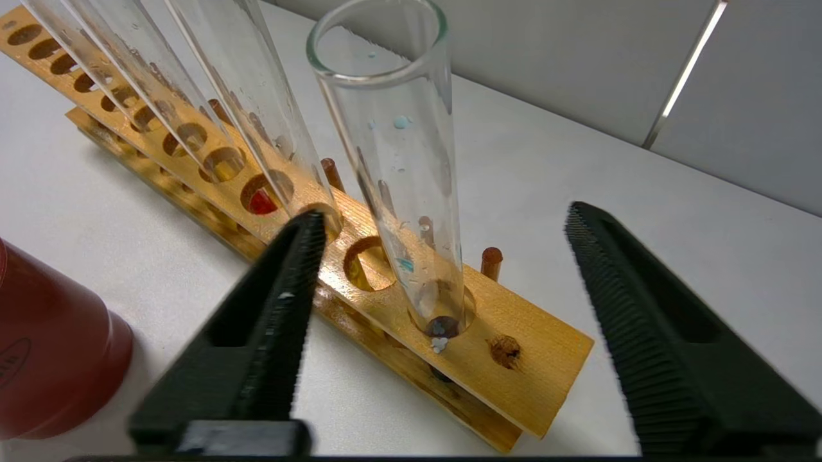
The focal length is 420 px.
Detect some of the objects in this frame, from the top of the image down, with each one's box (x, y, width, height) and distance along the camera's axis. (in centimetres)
1. clear glass test tube: [166, 0, 175, 235], 9.8 cm
2. clear glass test tube: [64, 0, 180, 182], 12.4 cm
3. clear glass test tube: [21, 0, 117, 124], 17.7 cm
4. wooden test tube rack: [0, 6, 593, 446], 12.6 cm
5. dark red cup: [0, 239, 132, 201], 18.6 cm

